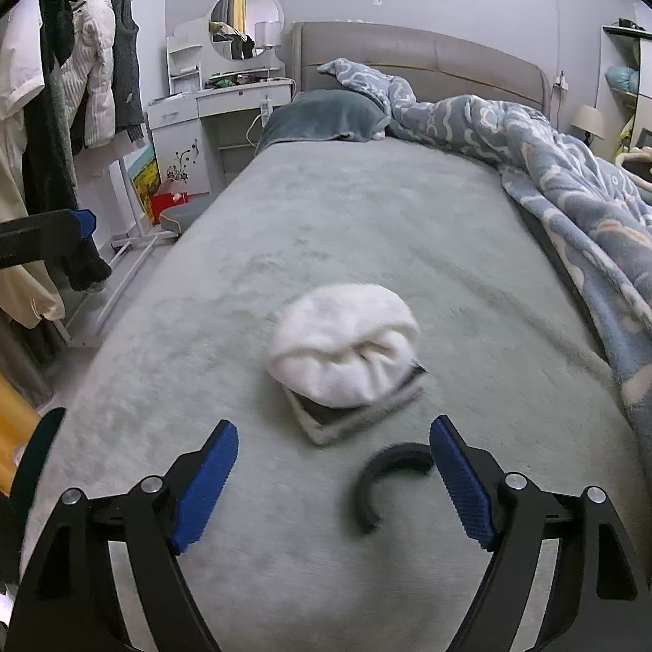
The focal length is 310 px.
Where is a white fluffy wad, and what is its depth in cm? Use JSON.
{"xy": [342, 344], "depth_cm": 13.5}
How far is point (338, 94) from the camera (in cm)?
80.3
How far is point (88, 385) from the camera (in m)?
0.186
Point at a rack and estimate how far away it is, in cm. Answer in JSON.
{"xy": [128, 194], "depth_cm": 104.8}
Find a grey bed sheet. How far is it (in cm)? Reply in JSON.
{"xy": [359, 225], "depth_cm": 33.8}
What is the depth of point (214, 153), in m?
1.434
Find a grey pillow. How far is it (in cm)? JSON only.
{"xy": [324, 116], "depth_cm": 79.2}
